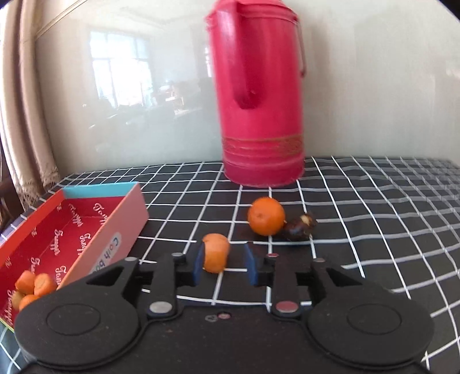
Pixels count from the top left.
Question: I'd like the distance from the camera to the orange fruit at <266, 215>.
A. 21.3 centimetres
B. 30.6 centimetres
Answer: A. 21.3 centimetres

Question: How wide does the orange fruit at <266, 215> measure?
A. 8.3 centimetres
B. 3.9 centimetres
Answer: B. 3.9 centimetres

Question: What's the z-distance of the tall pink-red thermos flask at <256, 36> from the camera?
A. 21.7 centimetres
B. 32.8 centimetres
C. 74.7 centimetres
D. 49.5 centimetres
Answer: A. 21.7 centimetres

